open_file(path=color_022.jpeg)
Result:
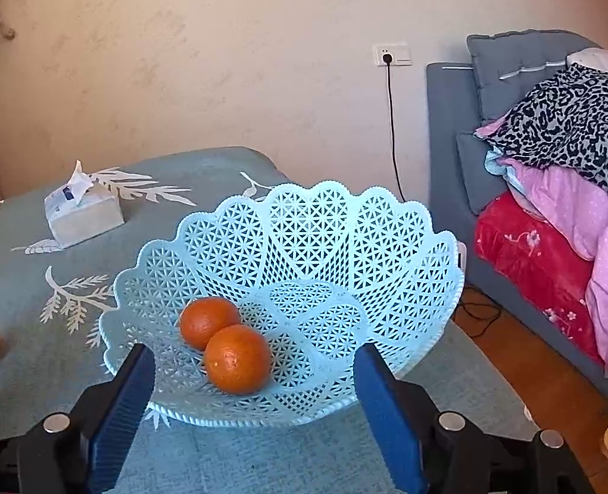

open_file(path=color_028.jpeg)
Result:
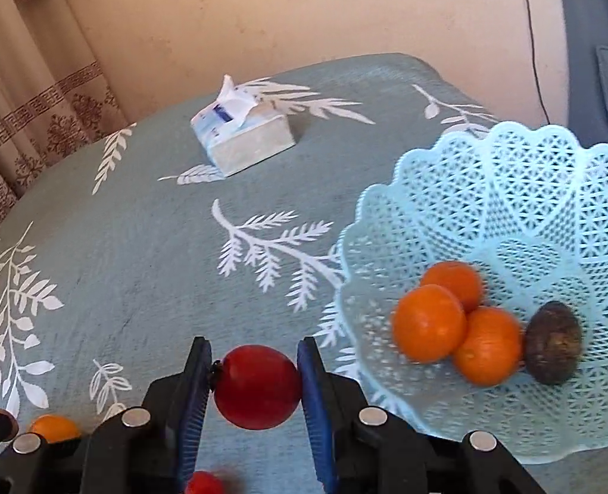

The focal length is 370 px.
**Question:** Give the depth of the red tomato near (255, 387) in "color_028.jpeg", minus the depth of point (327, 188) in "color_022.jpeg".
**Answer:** -18.7 centimeters

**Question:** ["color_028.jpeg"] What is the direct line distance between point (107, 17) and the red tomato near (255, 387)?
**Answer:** 126.4 centimeters

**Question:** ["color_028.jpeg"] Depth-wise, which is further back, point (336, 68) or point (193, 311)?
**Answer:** point (336, 68)

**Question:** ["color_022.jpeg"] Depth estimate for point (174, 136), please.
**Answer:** 113.9 centimeters

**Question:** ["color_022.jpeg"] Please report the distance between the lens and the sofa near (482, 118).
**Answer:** 134.4 centimeters

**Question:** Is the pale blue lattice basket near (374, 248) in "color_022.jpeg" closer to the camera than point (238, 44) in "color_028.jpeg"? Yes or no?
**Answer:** yes

